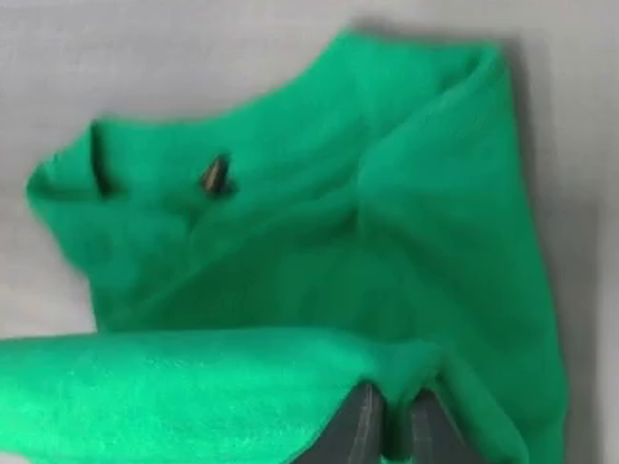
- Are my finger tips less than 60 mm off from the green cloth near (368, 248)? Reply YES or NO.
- NO.
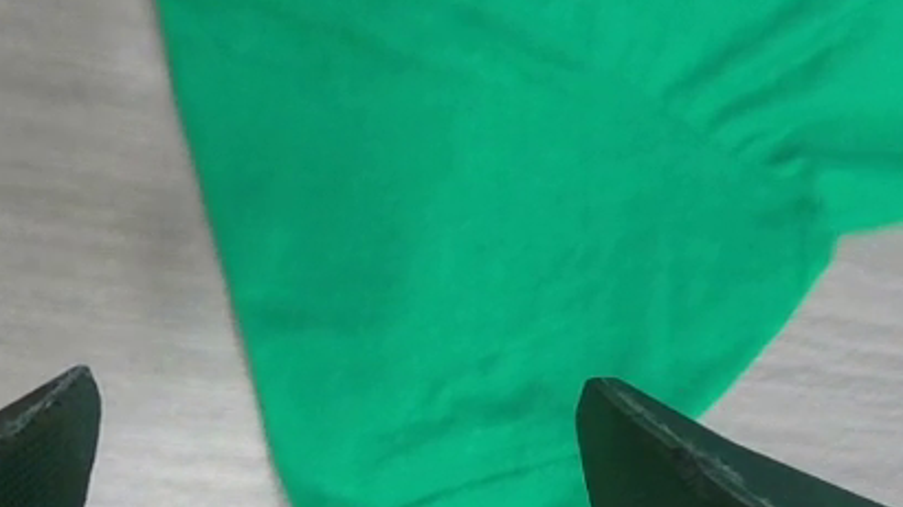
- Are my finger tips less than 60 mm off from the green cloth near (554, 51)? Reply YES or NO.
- NO.
